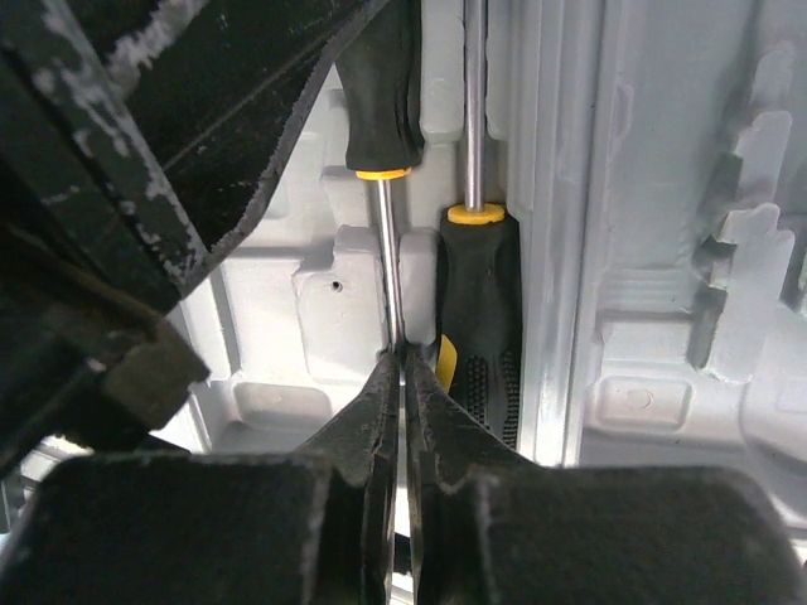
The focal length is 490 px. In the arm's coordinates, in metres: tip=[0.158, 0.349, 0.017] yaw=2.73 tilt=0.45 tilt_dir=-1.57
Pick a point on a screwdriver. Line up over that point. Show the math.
Screwdriver: pixel (477, 257)
Going straight down, the gripper lands at: (403, 350)
Gap right in the image ≈ 0.021 m
Gap up in the image ≈ 0.037 m
Image right, in the arm's axes = (cos(yaw), sin(yaw)) = (cos(2.73), sin(2.73)) = (-0.916, 0.400)
Image up, in the arm's axes = (-sin(yaw), cos(yaw)) = (-0.400, -0.916)
Move = gap right × image right + gap up × image up = 0.021 × (-0.916, 0.400) + 0.037 × (-0.400, -0.916) = (-0.034, -0.025) m
New position = tip + move = (0.158, 0.349) + (-0.034, -0.025) = (0.124, 0.324) m
Length of the move = √((-0.034)² + (-0.025)²) = 0.042 m
Lined up before moving (within 0.02 m)? 0.042 ≥ 0.02, so no
